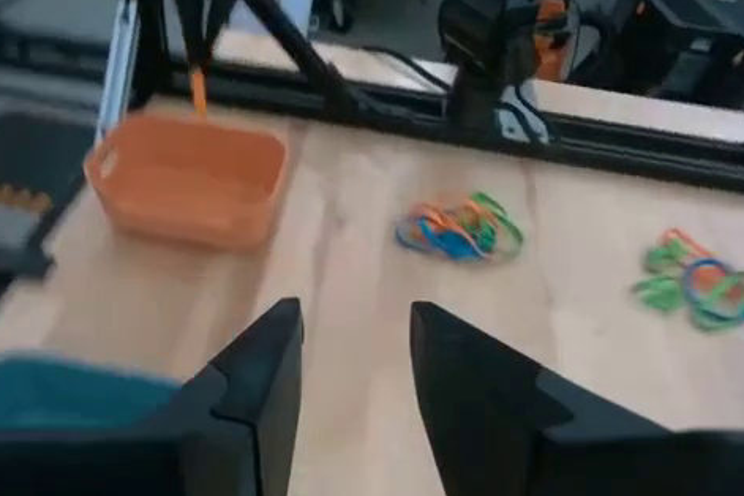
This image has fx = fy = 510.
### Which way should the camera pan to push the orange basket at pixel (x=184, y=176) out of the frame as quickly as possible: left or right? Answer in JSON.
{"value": "right"}

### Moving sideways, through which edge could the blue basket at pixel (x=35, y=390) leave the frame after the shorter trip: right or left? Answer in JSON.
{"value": "left"}

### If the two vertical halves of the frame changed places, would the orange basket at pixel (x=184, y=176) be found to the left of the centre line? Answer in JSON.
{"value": "no"}

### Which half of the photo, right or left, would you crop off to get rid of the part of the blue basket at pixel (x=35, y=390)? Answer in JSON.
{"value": "left"}

